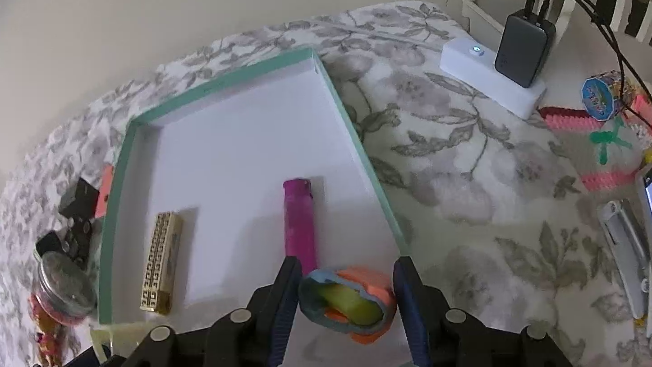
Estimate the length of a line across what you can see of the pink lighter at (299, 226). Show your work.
Real size ≈ 2.0 cm
Endpoints: (284, 228), (314, 226)
Size in pixels = √((314 - 284)² + (228 - 226)²) = 30 px
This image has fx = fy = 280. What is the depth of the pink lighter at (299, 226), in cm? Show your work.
Distance = focal length × real size / size in pixels = 280 × 2.0 / 30 = 18.7 cm
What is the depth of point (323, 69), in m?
0.246
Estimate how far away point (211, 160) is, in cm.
23.6
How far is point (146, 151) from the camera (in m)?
0.258
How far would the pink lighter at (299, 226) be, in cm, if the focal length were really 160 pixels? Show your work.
Distance = focal length × real size / size in pixels = 160 × 2.0 / 30 = 10.7 cm
